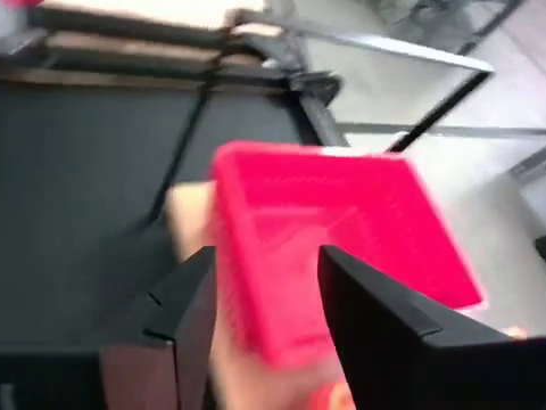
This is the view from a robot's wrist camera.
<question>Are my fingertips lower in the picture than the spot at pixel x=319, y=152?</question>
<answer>Yes</answer>
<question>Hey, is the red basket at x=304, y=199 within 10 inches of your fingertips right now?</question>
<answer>Yes</answer>
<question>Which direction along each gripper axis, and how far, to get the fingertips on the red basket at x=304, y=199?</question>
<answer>1.5 inches to the right; 1.8 inches down; 7.4 inches forward</answer>
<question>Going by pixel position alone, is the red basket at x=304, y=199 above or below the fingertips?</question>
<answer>Above</answer>
